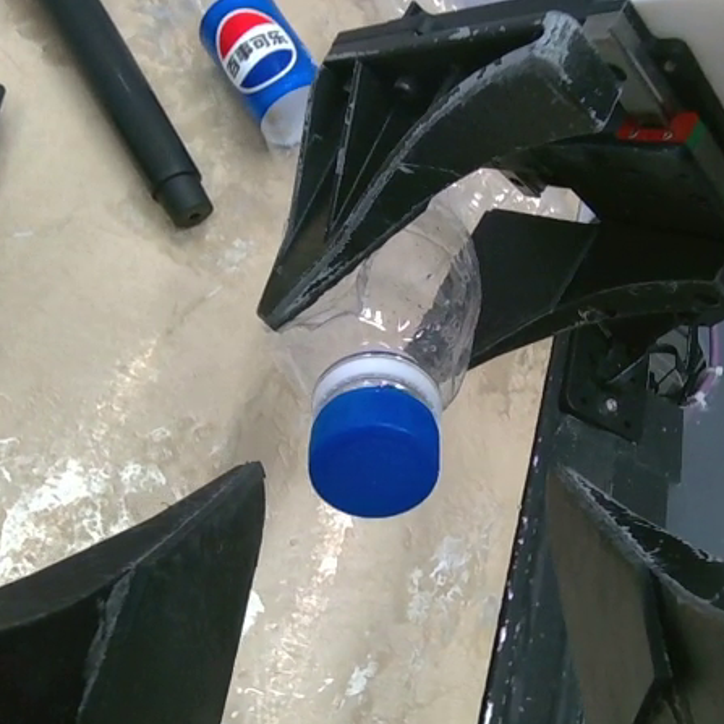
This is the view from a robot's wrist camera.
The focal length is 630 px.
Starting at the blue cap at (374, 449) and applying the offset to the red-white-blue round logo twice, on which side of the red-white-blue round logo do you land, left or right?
left
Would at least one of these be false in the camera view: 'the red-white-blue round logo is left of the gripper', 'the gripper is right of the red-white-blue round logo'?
no
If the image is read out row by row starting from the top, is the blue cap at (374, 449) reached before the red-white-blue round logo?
no
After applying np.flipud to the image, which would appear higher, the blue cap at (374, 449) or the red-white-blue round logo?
the blue cap
